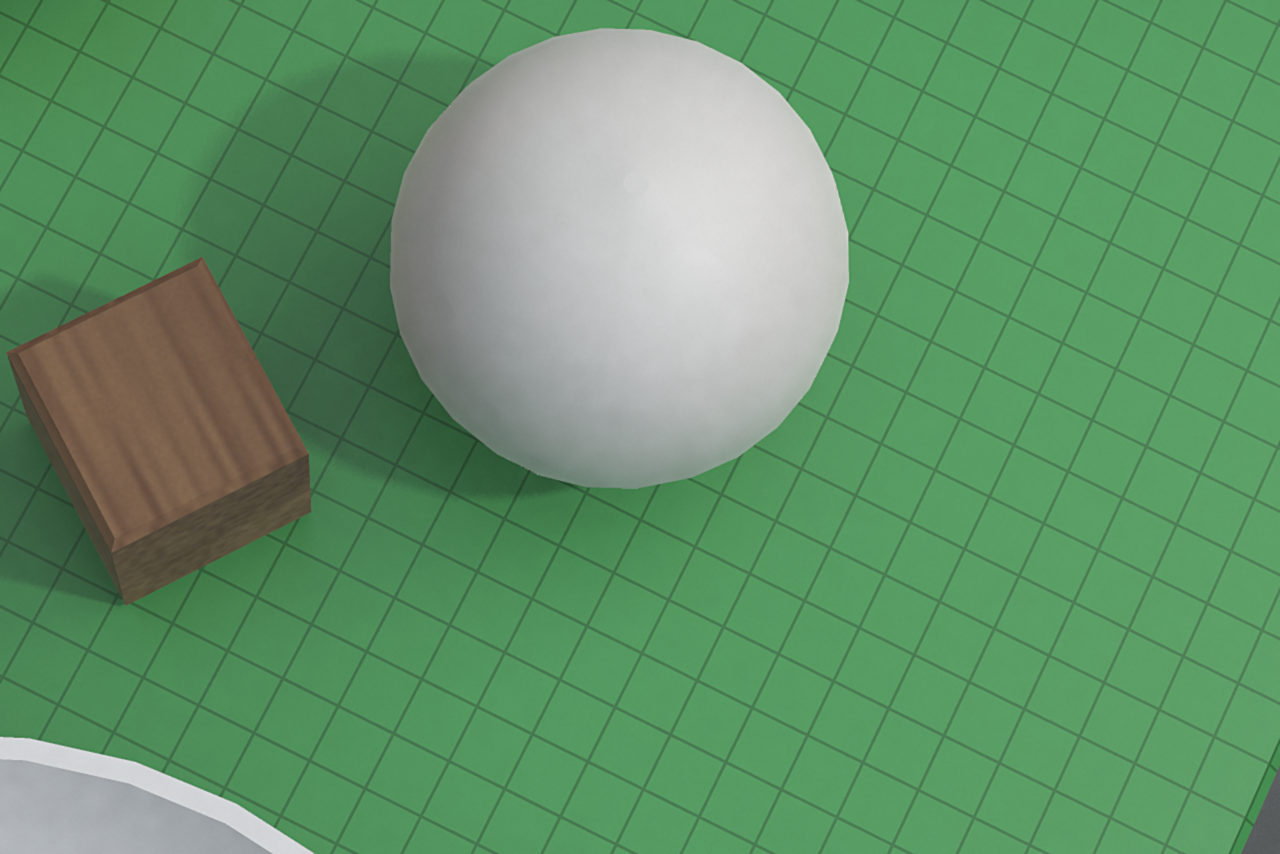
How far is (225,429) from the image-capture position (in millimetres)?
512

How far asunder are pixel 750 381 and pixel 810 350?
12 millimetres

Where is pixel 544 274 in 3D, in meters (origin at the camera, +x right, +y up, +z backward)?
(-0.013, 0.021, -0.494)

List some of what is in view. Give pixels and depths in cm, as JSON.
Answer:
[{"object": "ball", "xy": [618, 258], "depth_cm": 49.3}]

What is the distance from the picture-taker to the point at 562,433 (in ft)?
1.66

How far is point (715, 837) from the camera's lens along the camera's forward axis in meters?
0.54

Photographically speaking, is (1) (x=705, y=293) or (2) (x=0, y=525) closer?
(1) (x=705, y=293)

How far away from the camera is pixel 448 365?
50.9 cm

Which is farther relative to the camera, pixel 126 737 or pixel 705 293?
pixel 126 737

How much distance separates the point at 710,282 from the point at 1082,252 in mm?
94

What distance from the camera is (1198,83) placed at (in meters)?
0.58

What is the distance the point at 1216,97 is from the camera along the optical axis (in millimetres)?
576

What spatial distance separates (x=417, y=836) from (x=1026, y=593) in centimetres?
10.0

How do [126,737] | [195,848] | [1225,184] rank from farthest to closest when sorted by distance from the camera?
[1225,184] > [126,737] > [195,848]

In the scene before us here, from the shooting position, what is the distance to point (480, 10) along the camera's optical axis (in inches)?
22.46

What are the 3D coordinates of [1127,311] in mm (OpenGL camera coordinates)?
(76, 18, -565)

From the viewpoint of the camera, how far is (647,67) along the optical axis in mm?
505

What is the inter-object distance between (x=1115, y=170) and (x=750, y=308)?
0.10 m
